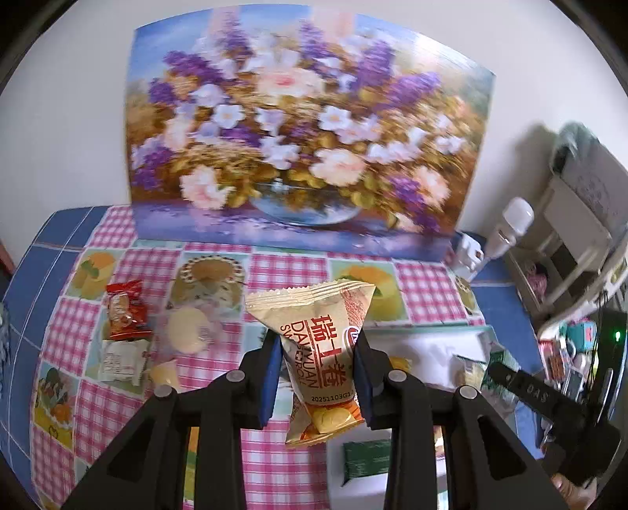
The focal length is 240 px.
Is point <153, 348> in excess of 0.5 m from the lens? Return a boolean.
false

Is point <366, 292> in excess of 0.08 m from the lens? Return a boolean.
true

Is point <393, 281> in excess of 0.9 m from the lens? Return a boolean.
false

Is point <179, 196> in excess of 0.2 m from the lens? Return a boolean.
true

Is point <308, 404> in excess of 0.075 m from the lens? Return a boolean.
true

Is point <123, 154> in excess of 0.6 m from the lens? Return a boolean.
false

